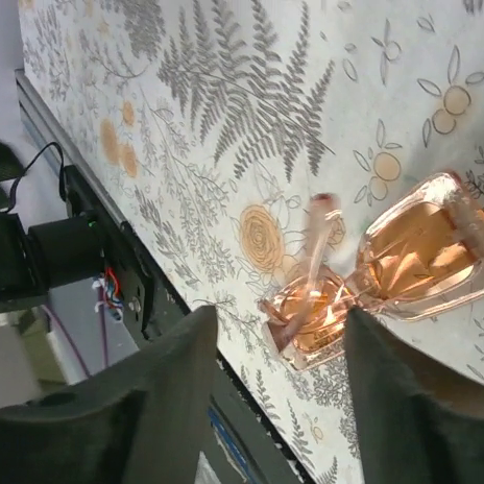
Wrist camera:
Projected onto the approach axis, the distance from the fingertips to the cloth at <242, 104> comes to 13.1 centimeters.
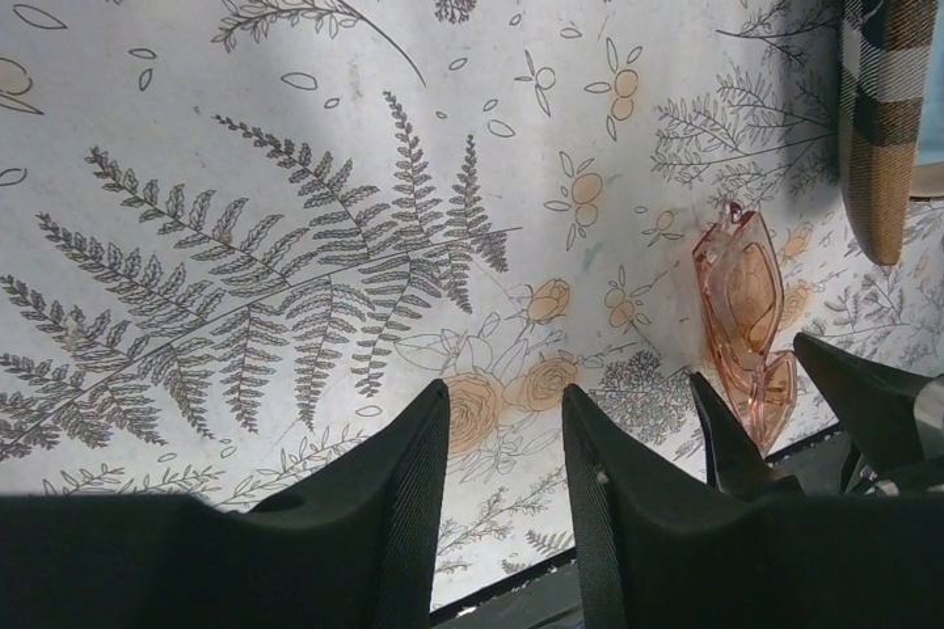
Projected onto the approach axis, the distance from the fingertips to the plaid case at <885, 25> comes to 10.3 centimeters.
